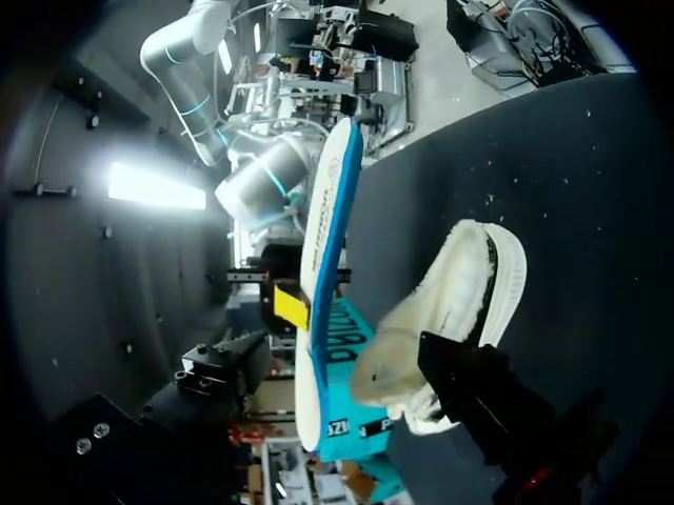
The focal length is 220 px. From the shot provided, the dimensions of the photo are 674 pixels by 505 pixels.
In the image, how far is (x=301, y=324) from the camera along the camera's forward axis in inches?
5.85

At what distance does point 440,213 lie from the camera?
26.6cm

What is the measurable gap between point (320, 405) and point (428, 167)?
30.8 centimetres

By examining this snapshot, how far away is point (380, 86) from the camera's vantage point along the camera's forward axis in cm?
140.5

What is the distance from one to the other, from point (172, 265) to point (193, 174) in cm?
202.1

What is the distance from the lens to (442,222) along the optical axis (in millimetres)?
263

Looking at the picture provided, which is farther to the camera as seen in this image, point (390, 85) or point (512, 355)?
point (390, 85)

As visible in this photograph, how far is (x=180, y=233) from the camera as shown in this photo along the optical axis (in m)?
3.65

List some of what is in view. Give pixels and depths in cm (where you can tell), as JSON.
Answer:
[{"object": "shoe", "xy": [463, 294], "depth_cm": 21.2}, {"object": "insole", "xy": [325, 231]}]

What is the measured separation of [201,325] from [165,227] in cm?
249.7

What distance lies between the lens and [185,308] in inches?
152.77

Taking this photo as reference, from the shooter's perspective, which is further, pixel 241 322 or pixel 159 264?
pixel 159 264

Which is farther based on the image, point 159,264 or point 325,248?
point 159,264

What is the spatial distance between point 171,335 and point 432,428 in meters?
4.72

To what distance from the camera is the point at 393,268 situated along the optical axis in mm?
405

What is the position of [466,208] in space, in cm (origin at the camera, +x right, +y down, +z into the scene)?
(13.3, -5.8, 21.9)

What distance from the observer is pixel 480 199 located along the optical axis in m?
0.20

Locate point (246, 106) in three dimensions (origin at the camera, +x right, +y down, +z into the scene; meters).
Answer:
(-2.462, -3.796, 4.089)
